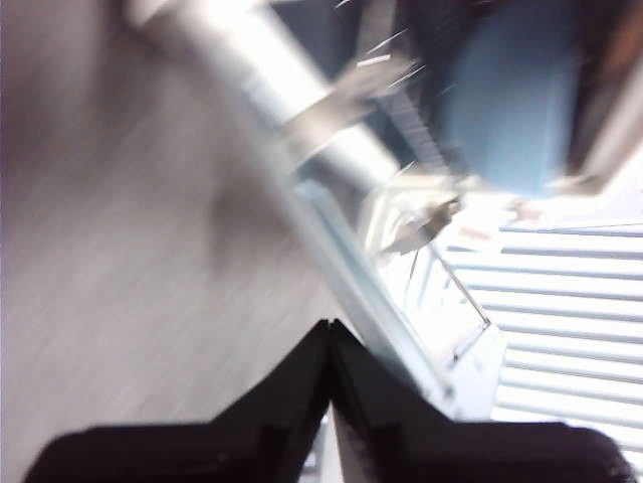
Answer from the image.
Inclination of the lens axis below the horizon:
24 degrees
